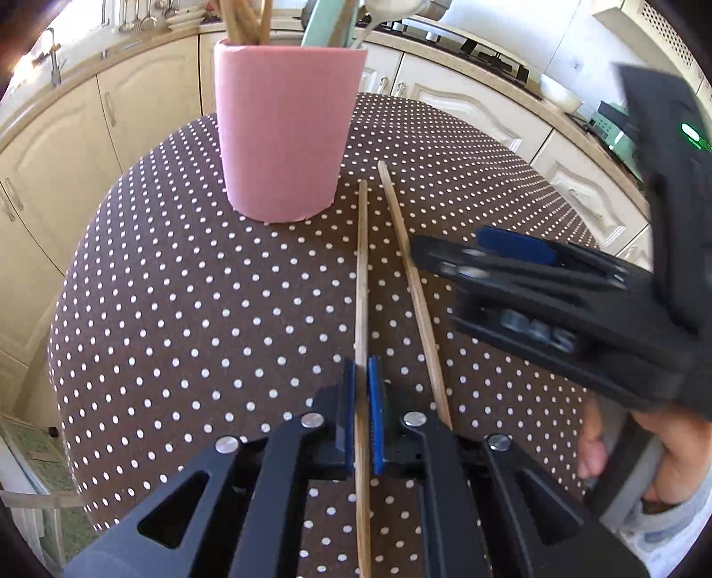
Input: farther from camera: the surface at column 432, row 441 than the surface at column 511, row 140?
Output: nope
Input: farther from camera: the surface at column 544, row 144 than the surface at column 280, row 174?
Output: yep
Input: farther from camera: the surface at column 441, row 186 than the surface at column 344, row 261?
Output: yep
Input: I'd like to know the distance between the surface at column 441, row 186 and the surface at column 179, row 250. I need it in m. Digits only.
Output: 0.208
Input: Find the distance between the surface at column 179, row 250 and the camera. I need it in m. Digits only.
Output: 0.134
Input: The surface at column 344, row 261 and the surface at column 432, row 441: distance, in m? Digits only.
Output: 0.110
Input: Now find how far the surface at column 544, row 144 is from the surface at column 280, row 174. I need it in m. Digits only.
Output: 0.643
